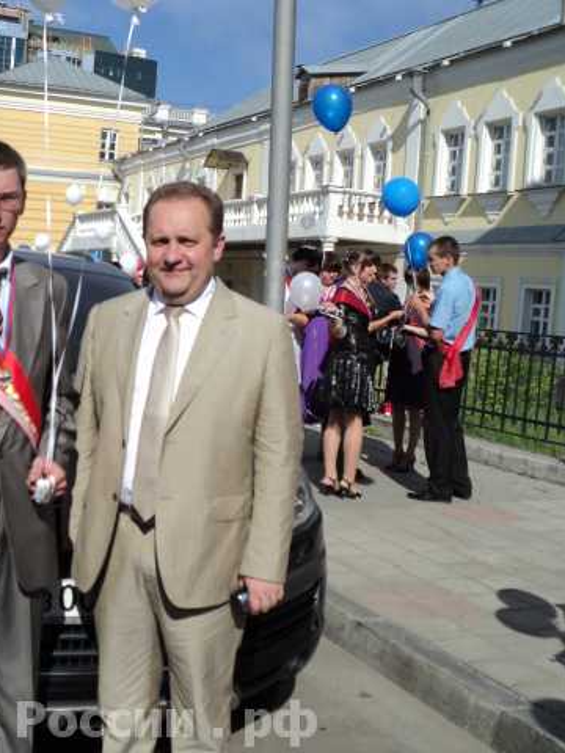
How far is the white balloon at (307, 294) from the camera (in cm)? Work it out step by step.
Edges: (306, 271), (306, 312)
Real size ≈ 32.7 cm
Size in pixels = 312 − 271 = 41 px
Focal length ≈ 980 px
Distance from the camera = focal length × real size ÷ size in pixels = 980 × 32.7 ÷ 41 = 781.6 cm
